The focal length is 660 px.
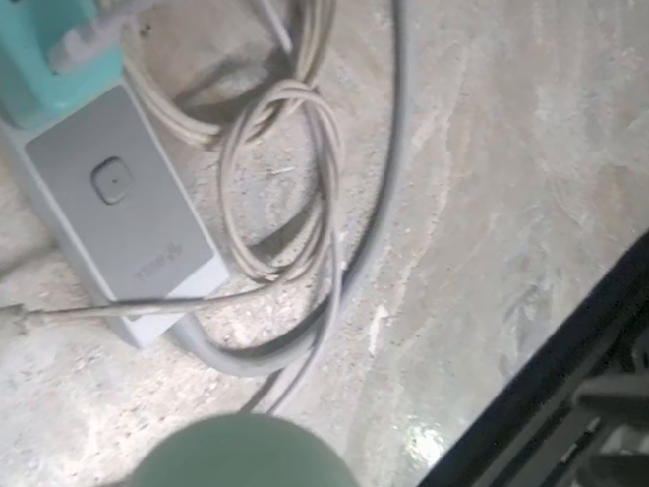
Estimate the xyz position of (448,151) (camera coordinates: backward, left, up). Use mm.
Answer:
(-344, -59, 43)

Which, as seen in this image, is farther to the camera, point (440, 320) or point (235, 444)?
point (440, 320)

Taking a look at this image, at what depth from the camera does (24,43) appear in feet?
0.50

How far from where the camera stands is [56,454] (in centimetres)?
23.9

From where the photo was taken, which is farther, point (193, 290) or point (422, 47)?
point (422, 47)

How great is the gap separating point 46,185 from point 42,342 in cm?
6.3

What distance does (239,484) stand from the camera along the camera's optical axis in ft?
0.27

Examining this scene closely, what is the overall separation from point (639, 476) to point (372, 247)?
0.18 meters

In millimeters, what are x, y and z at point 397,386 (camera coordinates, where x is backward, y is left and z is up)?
(-337, -33, -66)

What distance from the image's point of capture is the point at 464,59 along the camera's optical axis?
0.34 m

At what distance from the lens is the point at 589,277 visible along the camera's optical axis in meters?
0.42

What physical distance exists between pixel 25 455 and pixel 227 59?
16.4 centimetres

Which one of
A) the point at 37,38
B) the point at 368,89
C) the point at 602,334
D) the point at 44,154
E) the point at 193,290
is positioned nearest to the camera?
the point at 37,38

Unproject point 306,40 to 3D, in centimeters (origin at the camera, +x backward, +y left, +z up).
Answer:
(-28.3, 1.0, 8.1)

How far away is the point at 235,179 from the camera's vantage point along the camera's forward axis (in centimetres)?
27.5

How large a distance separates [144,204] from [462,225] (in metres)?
0.19

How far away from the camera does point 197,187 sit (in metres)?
0.27

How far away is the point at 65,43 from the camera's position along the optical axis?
151mm

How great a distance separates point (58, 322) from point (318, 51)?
152 millimetres

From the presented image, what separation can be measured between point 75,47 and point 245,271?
14.3 centimetres

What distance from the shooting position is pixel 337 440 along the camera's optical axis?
317 mm

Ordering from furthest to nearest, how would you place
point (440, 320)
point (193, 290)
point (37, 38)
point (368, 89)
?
1. point (440, 320)
2. point (368, 89)
3. point (193, 290)
4. point (37, 38)

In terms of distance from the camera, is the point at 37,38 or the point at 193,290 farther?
the point at 193,290
